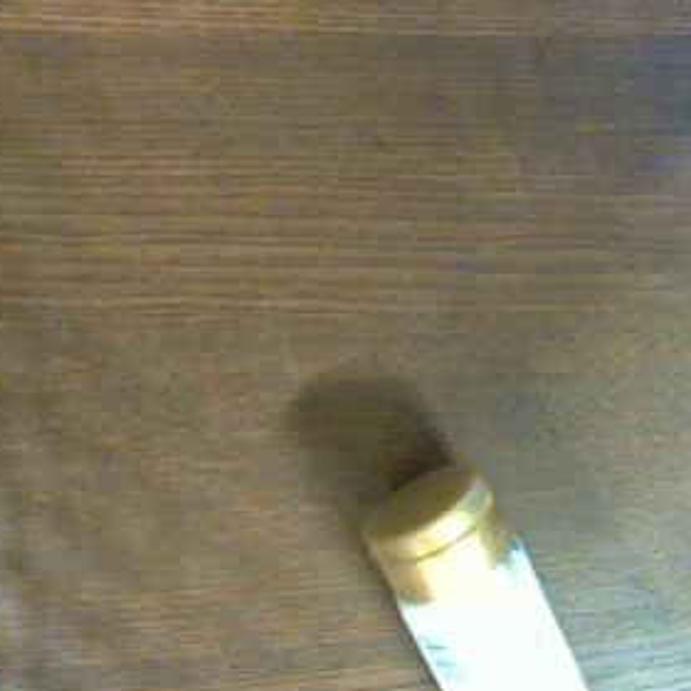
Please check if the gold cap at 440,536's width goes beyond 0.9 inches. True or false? True
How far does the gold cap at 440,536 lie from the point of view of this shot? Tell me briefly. Its depth is about 10.3 inches.
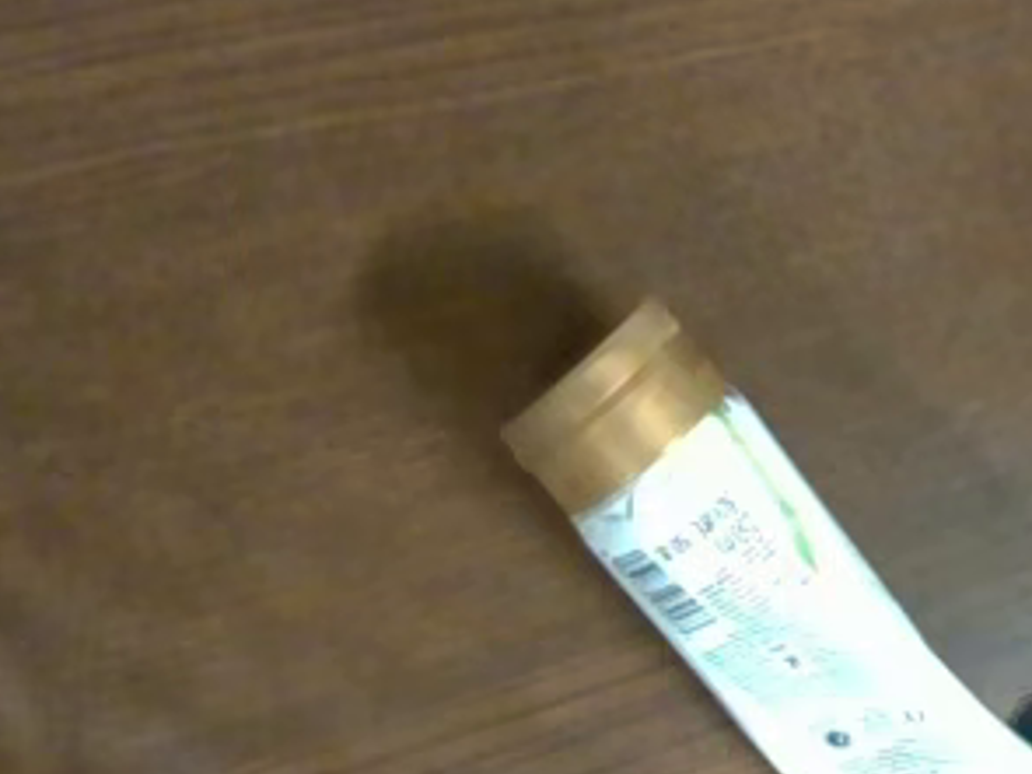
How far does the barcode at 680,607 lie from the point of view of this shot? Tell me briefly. Its depth is about 10.0 inches.
